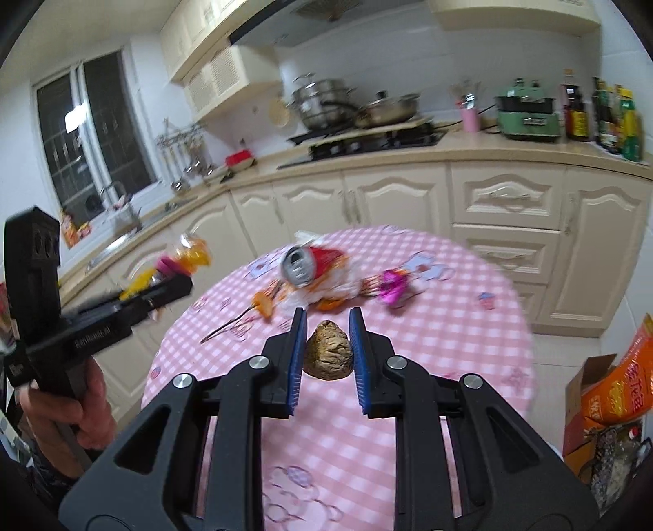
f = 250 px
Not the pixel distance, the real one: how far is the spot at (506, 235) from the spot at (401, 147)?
484 millimeters
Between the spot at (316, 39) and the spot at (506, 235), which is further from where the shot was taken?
the spot at (316, 39)
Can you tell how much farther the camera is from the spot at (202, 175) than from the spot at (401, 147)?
936 millimeters
